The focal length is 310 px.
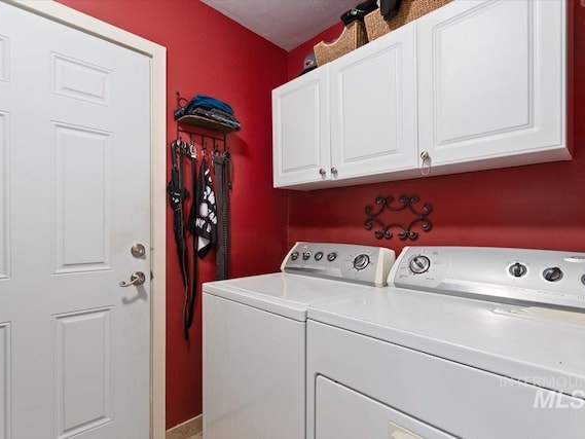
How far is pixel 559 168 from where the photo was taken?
1212 millimetres

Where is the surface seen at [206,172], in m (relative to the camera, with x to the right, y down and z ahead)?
(-0.49, -0.27, 1.78)

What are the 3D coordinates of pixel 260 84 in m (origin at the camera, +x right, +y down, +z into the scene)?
(-0.22, -0.94, 2.16)

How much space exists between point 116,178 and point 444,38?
1553mm

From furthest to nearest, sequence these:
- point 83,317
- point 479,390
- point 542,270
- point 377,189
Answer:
point 377,189
point 83,317
point 542,270
point 479,390

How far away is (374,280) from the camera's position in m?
1.44

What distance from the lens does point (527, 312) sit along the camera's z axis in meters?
0.94

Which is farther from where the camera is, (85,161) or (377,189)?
(377,189)

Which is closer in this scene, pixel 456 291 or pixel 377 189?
pixel 456 291

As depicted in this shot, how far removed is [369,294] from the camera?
4.12 feet

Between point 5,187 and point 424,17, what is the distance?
180 centimetres

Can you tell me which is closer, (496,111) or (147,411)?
(496,111)

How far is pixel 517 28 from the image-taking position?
3.37 feet

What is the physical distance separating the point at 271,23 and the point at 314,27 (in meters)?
0.28

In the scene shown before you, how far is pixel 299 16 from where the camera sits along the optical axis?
6.38 feet

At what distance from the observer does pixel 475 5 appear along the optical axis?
1.12 metres

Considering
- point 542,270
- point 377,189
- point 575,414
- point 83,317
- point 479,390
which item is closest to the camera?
point 575,414

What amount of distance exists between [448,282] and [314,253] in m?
0.77

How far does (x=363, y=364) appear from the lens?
2.84ft

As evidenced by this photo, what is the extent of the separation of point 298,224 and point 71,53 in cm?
154

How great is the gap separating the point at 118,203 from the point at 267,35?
151 cm

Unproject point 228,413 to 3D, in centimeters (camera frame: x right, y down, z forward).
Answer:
(-28, 85, 135)

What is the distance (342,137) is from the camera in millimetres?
1544
